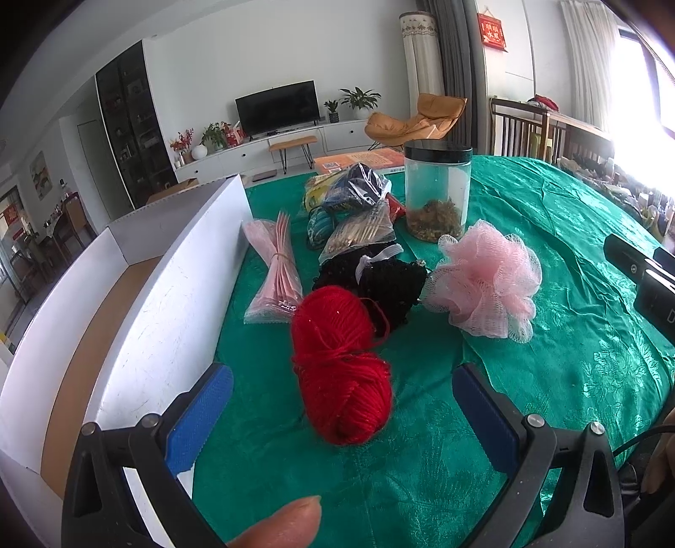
the camera and point (405, 299) less than 0.11 metres apart? -> No.
in the picture how much farther away point (468, 92) is than point (315, 434)
Use m. -> 1.632 metres.
Tell me by how much point (433, 337) is farther from the camera than point (444, 269). Use m. -> 0.032 metres.
how far between point (315, 434) and point (444, 269)
Use m. -> 0.154 metres.
distance from camera to point (433, 101) (m)? -> 1.887 metres.
From where this photo was taken, how far away is point (172, 165) (m)? -> 2.363 metres.
If I drew a straight line from point (433, 101) to point (405, 299), how long would it be (m)? -> 2.611 metres.
Straight-line distance, point (172, 165) to point (433, 337) (m)? -> 3.371 metres.
